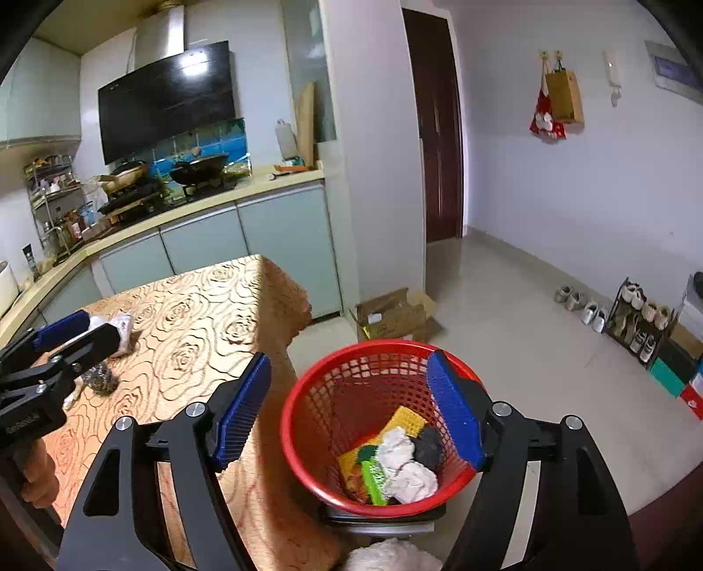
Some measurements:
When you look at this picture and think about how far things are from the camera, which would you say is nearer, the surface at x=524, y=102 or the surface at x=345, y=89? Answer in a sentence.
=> Checking the surface at x=524, y=102 against the surface at x=345, y=89, the one with less depth is the surface at x=345, y=89.
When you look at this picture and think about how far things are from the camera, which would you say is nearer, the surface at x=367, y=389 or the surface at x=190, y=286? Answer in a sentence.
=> Checking the surface at x=367, y=389 against the surface at x=190, y=286, the one with less depth is the surface at x=367, y=389.
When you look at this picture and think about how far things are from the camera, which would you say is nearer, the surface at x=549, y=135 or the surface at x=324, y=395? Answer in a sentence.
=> Checking the surface at x=549, y=135 against the surface at x=324, y=395, the one with less depth is the surface at x=324, y=395.
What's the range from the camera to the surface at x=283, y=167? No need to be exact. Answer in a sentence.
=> The camera is separated from the surface at x=283, y=167 by 110 cm.
